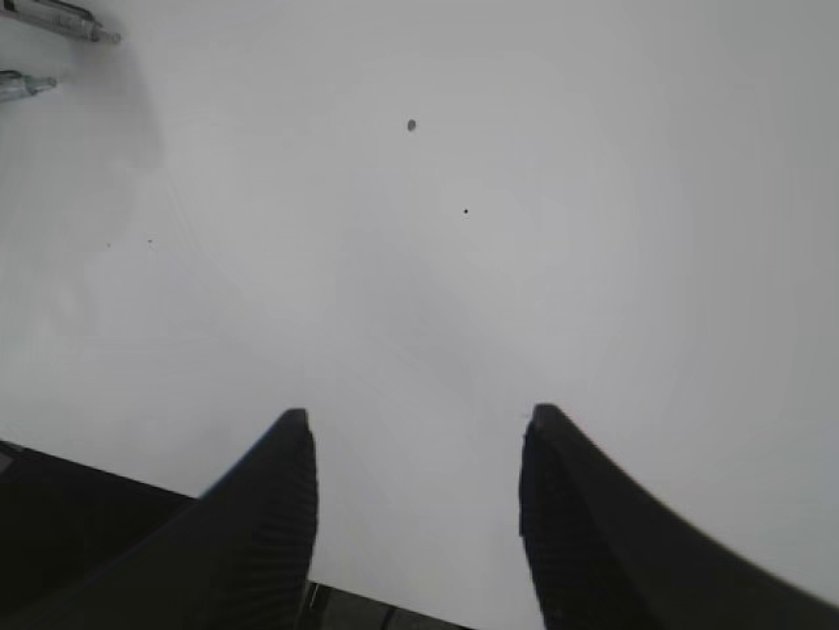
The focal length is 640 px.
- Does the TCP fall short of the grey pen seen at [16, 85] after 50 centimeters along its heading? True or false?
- false
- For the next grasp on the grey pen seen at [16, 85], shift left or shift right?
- left
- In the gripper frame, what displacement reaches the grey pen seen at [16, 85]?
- 20.9 centimeters left, 2.9 centimeters up, 26.8 centimeters forward
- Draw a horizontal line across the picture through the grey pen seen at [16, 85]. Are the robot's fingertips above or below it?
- below
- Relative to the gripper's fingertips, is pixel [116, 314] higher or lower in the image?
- higher
